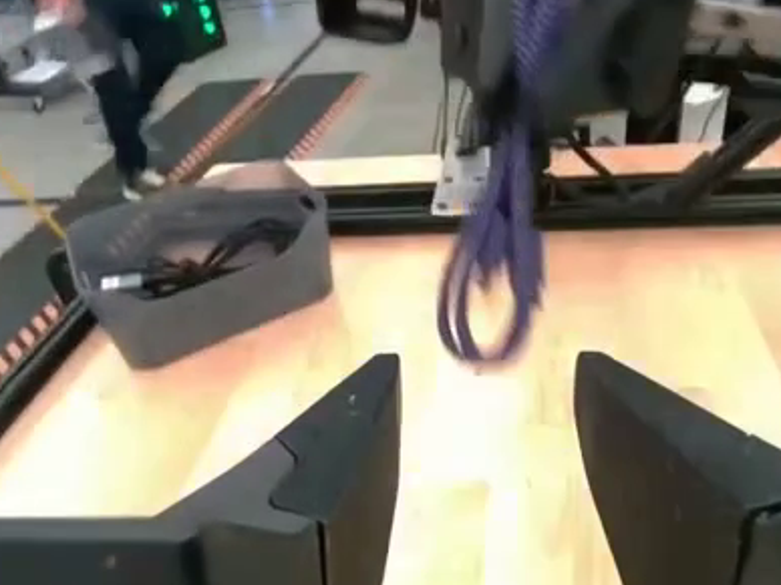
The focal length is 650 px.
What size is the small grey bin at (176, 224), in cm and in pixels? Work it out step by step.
Real size ≈ 18.6 cm
Opposite edges: (86, 303), (326, 223)
Apparent size = √((326 - 86)² + (303 - 223)²) = 253 px
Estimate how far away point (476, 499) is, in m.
0.38
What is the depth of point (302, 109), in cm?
336.3
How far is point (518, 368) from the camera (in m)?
0.46
